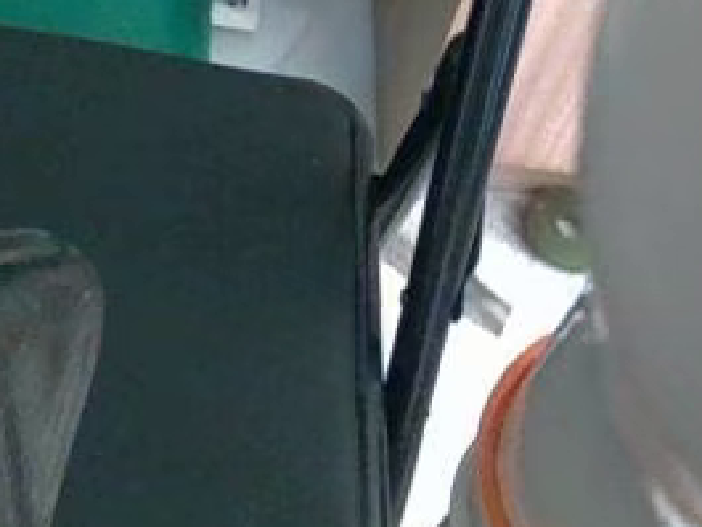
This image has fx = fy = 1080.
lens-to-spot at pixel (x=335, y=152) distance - 50 cm.
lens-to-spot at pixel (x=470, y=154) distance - 41 cm.
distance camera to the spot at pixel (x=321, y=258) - 46 cm.
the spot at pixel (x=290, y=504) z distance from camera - 39 cm.
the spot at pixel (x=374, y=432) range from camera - 42 cm.
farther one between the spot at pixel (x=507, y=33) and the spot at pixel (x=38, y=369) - The spot at pixel (x=507, y=33).
